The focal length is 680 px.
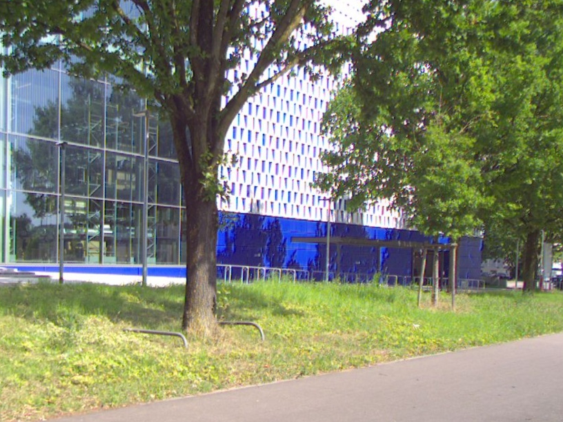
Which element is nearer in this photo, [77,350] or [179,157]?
[77,350]

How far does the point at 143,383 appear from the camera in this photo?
24.1 feet

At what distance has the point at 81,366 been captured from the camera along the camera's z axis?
7876mm

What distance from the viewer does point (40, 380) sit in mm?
7111

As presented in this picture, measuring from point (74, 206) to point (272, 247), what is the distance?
14.5 metres

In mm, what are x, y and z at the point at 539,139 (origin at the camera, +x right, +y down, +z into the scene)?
(10350, -2711, 31507)

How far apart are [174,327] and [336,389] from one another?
13.7 feet

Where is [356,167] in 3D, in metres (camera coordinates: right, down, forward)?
(3.06, -1.72, 30.94)

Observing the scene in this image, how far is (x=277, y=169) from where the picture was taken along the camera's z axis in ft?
140

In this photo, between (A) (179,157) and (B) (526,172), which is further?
(B) (526,172)

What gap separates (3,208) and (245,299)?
14159mm

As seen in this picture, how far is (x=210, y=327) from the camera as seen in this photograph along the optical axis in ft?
37.7

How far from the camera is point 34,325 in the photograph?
1002 centimetres

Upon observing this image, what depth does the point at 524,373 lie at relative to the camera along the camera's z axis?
34.2 ft

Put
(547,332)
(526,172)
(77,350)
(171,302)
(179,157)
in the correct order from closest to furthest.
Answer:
(77,350), (179,157), (171,302), (547,332), (526,172)

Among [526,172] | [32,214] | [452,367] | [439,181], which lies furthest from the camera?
[32,214]

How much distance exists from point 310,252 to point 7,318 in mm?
35909

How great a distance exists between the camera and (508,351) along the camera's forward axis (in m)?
13.1

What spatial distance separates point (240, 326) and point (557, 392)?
20.0ft

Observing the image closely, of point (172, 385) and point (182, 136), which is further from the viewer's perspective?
point (182, 136)

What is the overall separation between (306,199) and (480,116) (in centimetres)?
1475

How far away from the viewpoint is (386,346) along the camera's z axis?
12523 mm

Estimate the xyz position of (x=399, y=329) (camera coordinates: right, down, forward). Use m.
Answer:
(2.31, 2.30, 14.31)
